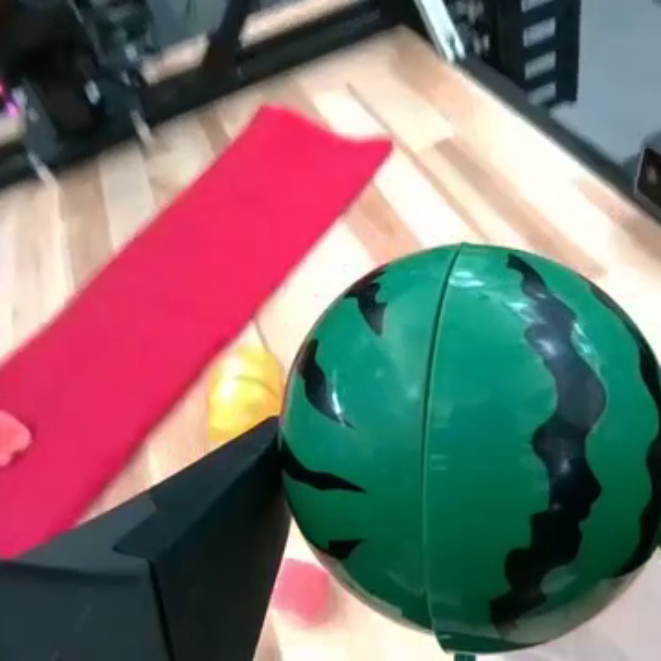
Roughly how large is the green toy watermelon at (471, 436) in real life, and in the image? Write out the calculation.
Physical size ≈ 5.5 cm
Edges: (336, 301), (621, 586)
Apparent size = √((621 - 336)² + (586 - 301)²) = 403 px
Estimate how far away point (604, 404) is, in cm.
7.3
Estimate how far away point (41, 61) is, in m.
0.552
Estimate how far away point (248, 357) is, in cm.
35.5
